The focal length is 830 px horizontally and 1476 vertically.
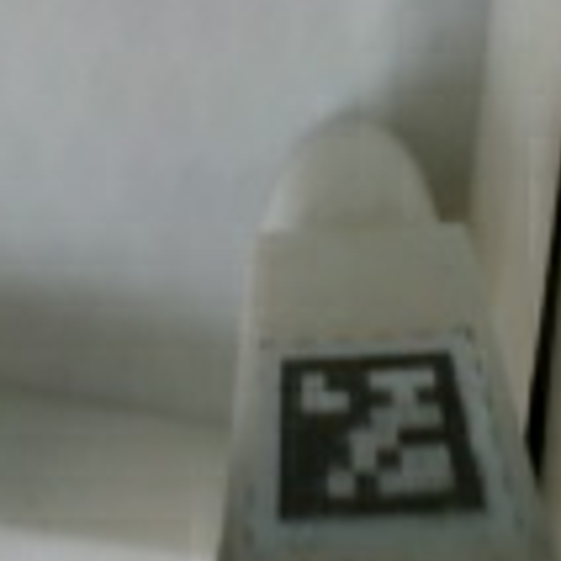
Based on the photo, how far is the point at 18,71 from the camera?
14.3 cm

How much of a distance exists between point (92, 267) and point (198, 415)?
24 millimetres

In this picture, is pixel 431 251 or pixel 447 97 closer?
pixel 431 251

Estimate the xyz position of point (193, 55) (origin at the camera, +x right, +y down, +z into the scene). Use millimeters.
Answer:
(-15, -21, 142)

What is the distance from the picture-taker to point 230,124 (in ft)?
0.472

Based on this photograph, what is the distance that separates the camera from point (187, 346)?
15.2cm

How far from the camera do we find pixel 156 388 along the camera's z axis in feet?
0.505

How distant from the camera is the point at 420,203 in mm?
125

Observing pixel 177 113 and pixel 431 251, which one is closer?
pixel 431 251

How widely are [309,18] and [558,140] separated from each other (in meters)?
0.042

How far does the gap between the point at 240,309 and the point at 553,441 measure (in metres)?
0.055

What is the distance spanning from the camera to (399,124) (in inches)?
5.61

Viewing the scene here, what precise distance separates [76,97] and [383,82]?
0.052m

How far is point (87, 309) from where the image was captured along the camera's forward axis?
152 millimetres

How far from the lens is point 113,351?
0.502ft

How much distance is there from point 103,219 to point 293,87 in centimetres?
3.6

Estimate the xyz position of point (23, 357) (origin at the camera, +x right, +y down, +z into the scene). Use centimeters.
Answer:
(-4.6, 0.8, 15.4)

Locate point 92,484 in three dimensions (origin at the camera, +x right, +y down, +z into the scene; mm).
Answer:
(-31, 19, 141)

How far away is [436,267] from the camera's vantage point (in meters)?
0.100

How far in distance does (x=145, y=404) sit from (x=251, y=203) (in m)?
0.029
